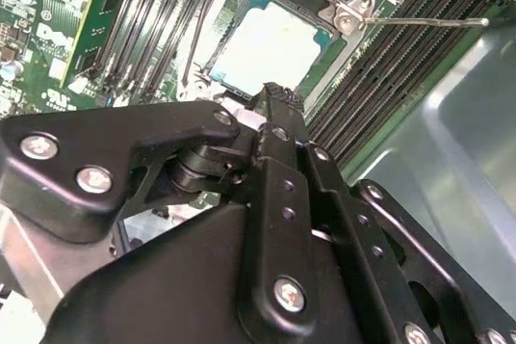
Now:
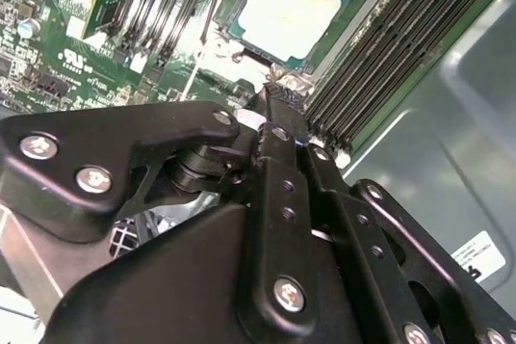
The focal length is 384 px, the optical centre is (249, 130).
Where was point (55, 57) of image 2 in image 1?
[38, 96]
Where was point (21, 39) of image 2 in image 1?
[5, 80]
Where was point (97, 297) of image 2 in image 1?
on the gripper
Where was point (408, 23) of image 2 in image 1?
[389, 66]
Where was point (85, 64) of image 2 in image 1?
[68, 103]
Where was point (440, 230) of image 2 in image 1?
hidden
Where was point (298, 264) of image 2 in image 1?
on the gripper
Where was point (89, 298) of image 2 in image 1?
on the gripper
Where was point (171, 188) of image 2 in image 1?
on the gripper
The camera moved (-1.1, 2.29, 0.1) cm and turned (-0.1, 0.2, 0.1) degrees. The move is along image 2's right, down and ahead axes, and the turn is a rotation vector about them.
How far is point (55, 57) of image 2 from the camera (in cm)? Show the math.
Match in image 1: (38, 96)
Lens distortion: small
With the camera's turn undone = (38, 96) rotated by (0.1, -0.2, -0.1) degrees = (36, 96)
Shift in y = 96 - 57 = 39 px
Pixels from centre = 96 - 130 = -34 px
Depth = (focal length · move down - pixels from centre · move ahead) / shift = (384 · 2.29 - (-34) · 0.1) / 39 = (879.36 - (-3.4)) / 39 = 882.76 / 39 = 22.6 cm
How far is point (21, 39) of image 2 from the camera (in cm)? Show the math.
Match in image 1: (5, 80)
Lens distortion: small
With the camera's turn undone = (5, 80) rotated by (0.1, -0.2, -0.1) degrees = (3, 80)
Shift in y = 80 - 39 = 41 px
Pixels from centre = 80 - 130 = -50 px
Depth = (focal length · move down - pixels from centre · move ahead) / shift = (384 · 2.29 - (-50) · 0.1) / 41 = (879.36 - (-5)) / 41 = 884.36 / 41 = 21.6 cm
